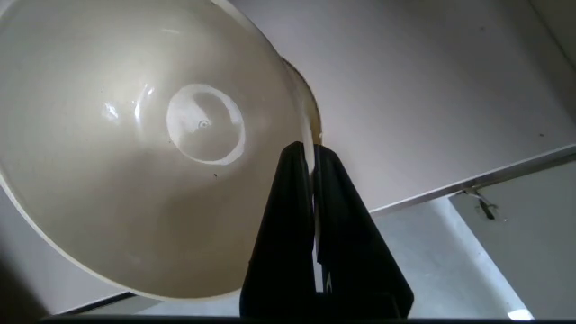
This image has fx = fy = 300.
range point column 481, row 230 to point column 452, row 242 (meters) ... 0.168
lens-to-point column 468, row 291 distance (meters) ... 0.540
distance from point column 543, row 231 to point column 424, row 229 (meters) ... 0.315
